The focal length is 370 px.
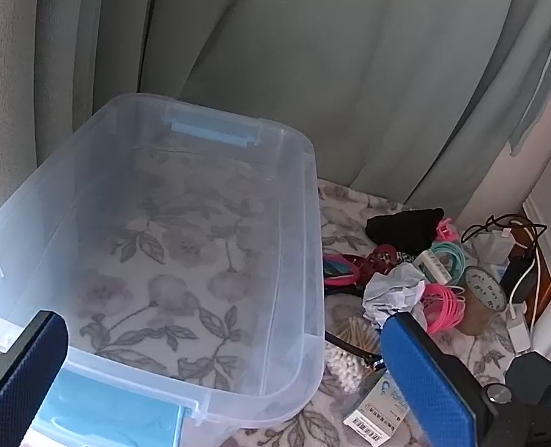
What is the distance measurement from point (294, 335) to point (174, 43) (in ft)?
1.422

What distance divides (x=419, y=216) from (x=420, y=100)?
0.165 meters

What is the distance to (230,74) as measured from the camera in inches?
19.72

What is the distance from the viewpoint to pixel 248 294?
41.2 cm

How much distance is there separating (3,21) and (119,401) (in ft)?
0.742

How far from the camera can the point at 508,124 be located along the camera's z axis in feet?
1.648

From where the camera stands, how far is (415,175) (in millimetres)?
583

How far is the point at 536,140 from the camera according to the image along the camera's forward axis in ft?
1.773

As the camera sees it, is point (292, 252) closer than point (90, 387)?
No

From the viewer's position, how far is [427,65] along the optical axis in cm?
45.0

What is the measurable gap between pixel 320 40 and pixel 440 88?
0.182 meters

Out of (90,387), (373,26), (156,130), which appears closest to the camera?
(90,387)

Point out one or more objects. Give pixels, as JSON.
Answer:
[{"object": "clear plastic bin", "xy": [284, 373]}]

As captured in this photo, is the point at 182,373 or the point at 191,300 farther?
the point at 191,300

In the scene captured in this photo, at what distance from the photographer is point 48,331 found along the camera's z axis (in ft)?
0.279

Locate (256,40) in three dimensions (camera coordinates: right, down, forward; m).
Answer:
(-0.019, -0.245, 0.459)

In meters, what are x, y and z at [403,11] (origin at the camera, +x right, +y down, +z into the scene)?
(0.183, -0.280, 0.422)

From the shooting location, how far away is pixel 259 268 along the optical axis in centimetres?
44.8
